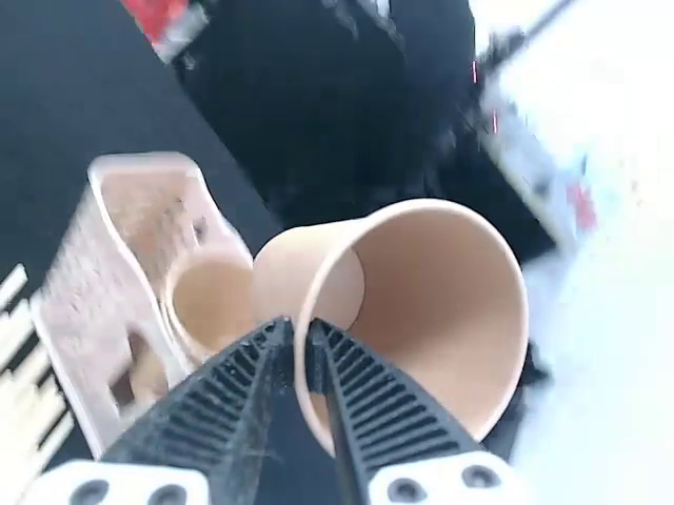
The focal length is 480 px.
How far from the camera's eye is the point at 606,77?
5.379ft

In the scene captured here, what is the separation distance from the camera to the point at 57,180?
41.1 cm

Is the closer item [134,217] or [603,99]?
[134,217]

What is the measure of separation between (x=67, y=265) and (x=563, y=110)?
1.78 metres

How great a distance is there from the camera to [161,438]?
0.284 ft

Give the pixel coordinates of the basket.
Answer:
[116,242]

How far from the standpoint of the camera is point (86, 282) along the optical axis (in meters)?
0.32

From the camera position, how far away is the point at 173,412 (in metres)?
0.09

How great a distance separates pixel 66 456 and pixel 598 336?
1.14m

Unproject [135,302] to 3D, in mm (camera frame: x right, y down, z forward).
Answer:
(-118, 35, 290)

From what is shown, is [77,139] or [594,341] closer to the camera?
[77,139]

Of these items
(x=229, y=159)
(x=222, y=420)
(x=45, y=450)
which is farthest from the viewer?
(x=229, y=159)

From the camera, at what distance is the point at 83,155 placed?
44.1 centimetres

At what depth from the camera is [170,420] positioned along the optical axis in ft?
0.30

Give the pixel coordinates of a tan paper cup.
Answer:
(421, 305)

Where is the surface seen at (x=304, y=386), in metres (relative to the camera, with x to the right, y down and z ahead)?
(-0.007, 0.038, 0.128)

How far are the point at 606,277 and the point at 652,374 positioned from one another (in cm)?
37.7

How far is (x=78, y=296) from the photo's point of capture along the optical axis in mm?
329

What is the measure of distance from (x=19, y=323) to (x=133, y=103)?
269 mm
